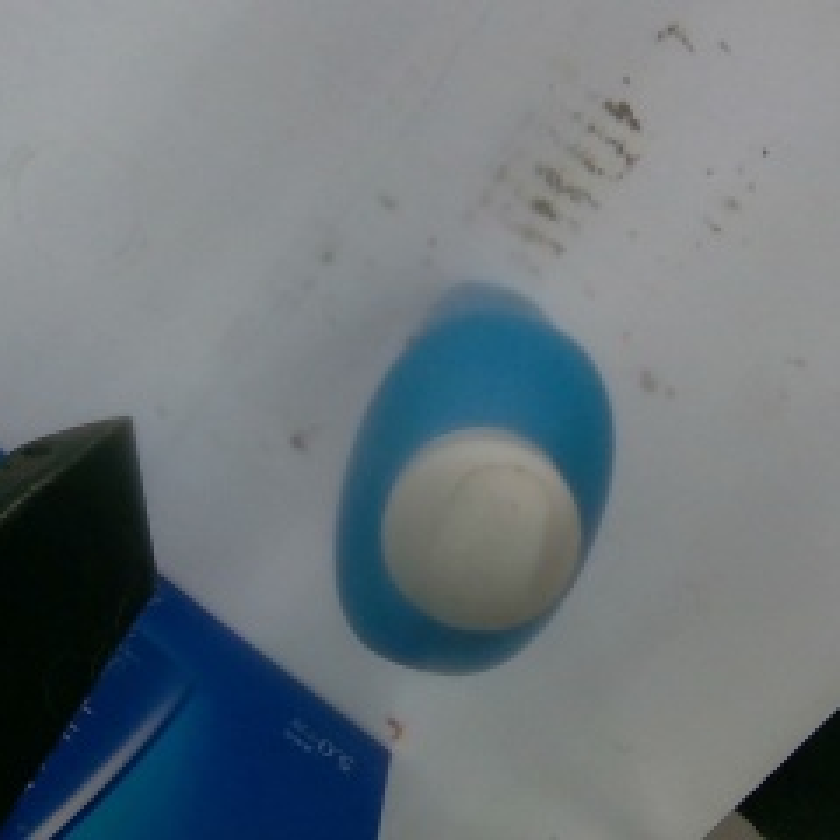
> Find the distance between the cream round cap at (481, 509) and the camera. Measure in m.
0.118 m.
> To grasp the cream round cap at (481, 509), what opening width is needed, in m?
0.032 m.
